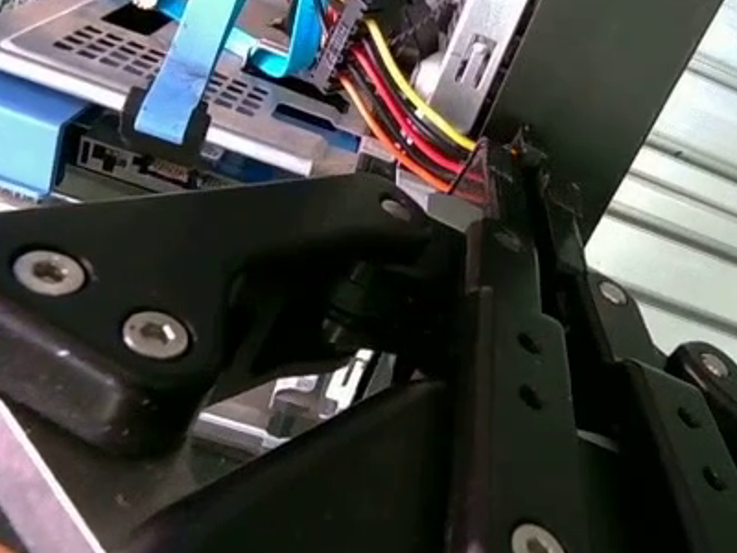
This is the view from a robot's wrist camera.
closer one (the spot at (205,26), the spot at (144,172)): the spot at (205,26)
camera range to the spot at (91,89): 195 mm
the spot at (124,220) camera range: 87 mm
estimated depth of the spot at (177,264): 85 mm
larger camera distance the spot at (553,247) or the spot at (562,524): the spot at (553,247)
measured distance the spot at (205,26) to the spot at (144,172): 73 mm
